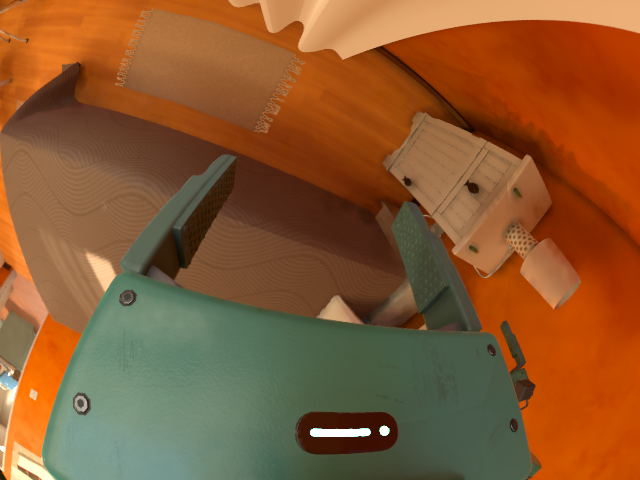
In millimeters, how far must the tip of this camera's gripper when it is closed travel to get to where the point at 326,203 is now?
932

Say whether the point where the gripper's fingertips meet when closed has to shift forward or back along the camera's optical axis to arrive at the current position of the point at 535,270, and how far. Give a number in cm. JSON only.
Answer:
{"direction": "forward", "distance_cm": 32.8}

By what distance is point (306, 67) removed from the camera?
2.802ft

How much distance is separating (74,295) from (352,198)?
63.06 inches

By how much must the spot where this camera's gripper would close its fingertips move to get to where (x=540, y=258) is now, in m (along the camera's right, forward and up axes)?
(0.596, 0.317, -0.078)

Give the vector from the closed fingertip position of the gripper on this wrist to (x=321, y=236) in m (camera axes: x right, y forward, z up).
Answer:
(0.005, 0.673, -0.017)

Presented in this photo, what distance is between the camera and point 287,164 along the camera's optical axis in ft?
3.71

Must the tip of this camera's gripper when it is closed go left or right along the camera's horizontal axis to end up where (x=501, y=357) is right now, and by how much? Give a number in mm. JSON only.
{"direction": "right", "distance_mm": 54}

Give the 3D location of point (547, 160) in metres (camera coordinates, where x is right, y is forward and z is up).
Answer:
(0.843, 0.577, 0.295)

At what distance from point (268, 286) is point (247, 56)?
0.95m

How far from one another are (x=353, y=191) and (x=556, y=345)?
117.2 cm

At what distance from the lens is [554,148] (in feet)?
1.53

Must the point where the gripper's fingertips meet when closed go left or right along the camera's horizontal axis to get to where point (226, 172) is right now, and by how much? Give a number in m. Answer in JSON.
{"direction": "left", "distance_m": 0.048}

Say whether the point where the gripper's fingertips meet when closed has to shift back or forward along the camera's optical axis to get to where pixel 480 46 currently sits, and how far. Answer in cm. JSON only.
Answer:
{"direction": "forward", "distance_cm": 20.4}

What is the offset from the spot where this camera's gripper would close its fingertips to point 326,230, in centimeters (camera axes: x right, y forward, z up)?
(2.3, 72.6, 0.6)

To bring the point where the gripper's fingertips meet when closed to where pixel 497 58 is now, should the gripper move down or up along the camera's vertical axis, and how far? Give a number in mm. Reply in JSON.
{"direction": "up", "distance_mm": 397}

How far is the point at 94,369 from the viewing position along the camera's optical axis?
0.082ft

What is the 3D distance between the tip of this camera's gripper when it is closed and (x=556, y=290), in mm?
680

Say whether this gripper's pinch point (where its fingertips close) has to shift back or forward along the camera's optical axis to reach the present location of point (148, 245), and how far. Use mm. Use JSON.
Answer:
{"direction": "back", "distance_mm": 80}

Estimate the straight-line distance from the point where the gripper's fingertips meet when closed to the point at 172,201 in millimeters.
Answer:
85
